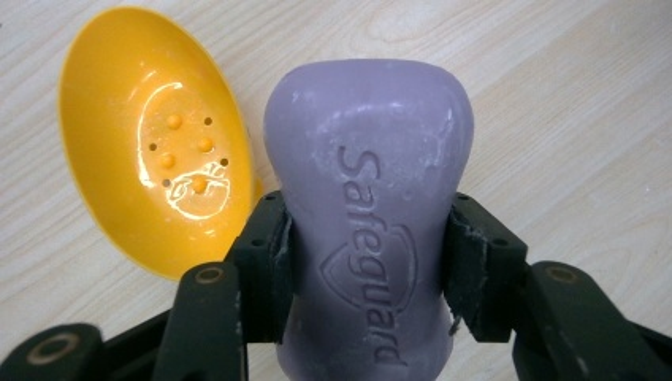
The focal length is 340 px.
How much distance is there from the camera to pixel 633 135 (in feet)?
0.712

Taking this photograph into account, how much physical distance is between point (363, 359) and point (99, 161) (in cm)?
14.9

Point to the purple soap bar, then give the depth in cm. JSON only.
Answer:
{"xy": [368, 199], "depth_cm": 7.3}

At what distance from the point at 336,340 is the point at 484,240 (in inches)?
1.60

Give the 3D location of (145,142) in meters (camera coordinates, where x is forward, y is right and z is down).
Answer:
(0.177, -0.098, -0.025)

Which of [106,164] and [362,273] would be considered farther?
[106,164]

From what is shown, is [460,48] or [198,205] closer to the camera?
[198,205]

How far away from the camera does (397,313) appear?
7.8cm

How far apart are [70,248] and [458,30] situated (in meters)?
0.268

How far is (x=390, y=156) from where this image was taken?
0.232 ft

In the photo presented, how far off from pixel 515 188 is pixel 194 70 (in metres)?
0.196

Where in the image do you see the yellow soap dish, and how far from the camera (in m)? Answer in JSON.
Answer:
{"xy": [151, 135], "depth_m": 0.178}

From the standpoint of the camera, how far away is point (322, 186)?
74 mm

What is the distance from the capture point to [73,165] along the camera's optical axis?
146 millimetres

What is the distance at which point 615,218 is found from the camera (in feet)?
0.691

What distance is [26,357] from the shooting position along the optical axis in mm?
50

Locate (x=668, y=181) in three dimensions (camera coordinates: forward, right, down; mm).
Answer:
(215, 210, -5)

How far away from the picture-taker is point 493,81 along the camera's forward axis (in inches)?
8.44

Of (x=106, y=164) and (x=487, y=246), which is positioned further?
(x=106, y=164)
